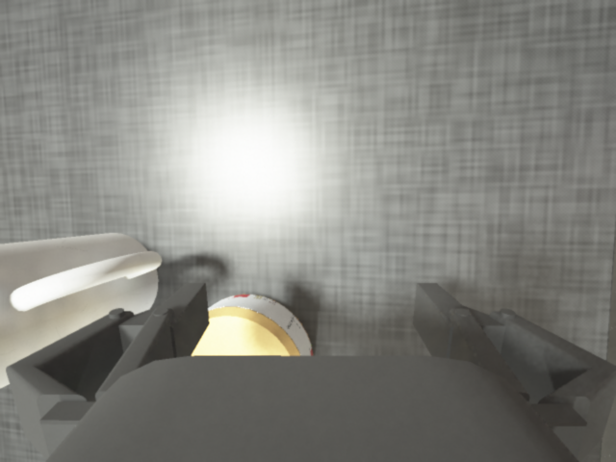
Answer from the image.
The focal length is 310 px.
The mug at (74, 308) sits 156 mm from the camera.
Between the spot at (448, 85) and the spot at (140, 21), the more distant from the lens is the spot at (140, 21).
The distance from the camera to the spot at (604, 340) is 177 mm.
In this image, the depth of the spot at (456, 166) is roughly 183 mm.
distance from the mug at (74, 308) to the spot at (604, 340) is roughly 287 mm
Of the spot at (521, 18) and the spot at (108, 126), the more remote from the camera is the spot at (108, 126).
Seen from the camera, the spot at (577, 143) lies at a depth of 172 mm.
